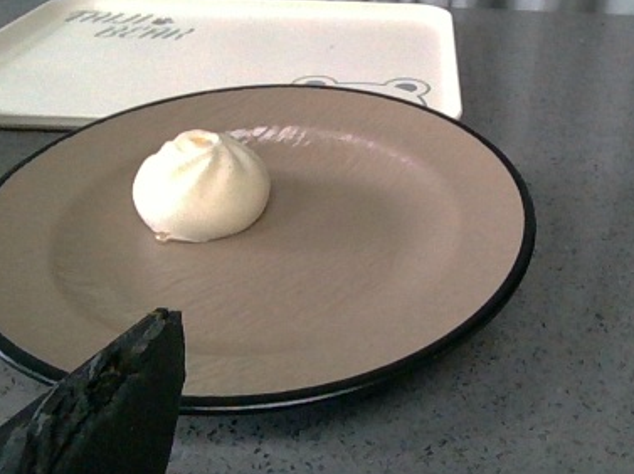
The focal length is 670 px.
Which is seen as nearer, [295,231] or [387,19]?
[295,231]

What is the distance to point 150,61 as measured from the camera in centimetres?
54.7

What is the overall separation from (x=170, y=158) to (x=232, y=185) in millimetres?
28

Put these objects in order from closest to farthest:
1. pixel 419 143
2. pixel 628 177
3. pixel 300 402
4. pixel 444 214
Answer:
pixel 300 402
pixel 444 214
pixel 419 143
pixel 628 177

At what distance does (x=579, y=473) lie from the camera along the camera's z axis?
0.725 feet

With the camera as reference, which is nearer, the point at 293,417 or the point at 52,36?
the point at 293,417

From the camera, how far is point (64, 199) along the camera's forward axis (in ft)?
0.977

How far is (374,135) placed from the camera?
343 mm

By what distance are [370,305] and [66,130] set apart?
282mm

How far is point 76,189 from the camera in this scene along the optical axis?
1.004ft

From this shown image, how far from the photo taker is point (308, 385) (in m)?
0.196

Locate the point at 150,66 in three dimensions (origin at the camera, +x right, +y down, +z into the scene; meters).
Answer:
(-0.131, -0.136, 0.537)

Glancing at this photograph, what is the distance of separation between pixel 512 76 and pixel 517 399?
0.335 metres

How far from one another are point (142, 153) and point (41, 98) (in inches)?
7.98

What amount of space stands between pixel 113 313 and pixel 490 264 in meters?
0.141

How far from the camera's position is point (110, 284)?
0.275m

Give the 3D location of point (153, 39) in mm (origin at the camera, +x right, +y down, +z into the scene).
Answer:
(-142, -173, 589)

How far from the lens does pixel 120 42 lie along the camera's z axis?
1.913 feet

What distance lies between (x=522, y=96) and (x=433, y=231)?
24.0 cm

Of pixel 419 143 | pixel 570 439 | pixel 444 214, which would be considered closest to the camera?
pixel 570 439

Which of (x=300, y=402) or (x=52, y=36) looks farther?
(x=52, y=36)

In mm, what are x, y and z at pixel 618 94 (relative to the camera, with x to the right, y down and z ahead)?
(226, -106, 476)

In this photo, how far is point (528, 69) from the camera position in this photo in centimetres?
52.3
